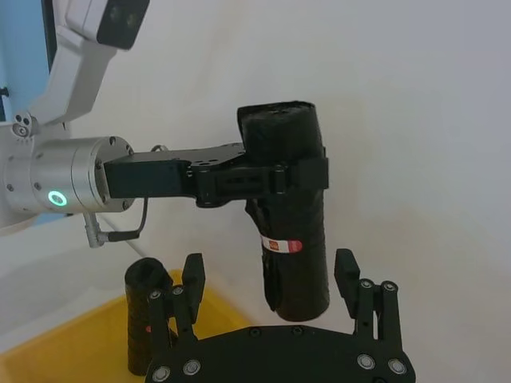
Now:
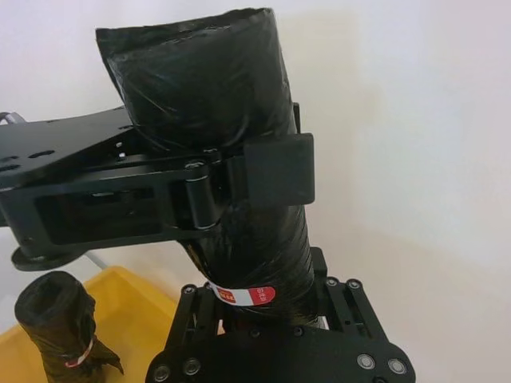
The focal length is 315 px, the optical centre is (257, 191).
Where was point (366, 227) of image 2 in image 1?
[373, 235]
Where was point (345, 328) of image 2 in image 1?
on the gripper
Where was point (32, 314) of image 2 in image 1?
[136, 282]
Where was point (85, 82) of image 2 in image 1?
[176, 128]
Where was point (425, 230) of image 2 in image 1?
[413, 236]
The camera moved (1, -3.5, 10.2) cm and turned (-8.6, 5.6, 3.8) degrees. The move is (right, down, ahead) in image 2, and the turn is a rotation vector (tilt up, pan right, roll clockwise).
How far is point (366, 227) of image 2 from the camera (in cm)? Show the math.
In image 1: (373, 235)
Lens distortion: small
Corrected for the turn = (373, 235) rotated by (8.6, -5.6, -3.8) degrees = (339, 180)
Disparity in y = 180 - 227 = -47 px
Pixels from centre = 180 - 191 = -11 px
Depth = (focal length · move down - pixels from centre · move ahead) / disparity = (315 · (-3.5) - (-11) · 10.2) / (-47) = (-1102.5 - (-112.2)) / (-47) = -990.3 / (-47) = 21.1 cm
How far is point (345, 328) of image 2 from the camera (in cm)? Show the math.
In image 1: it moves with the camera, so can't triangulate
Estimated depth ≈ 11.8 cm
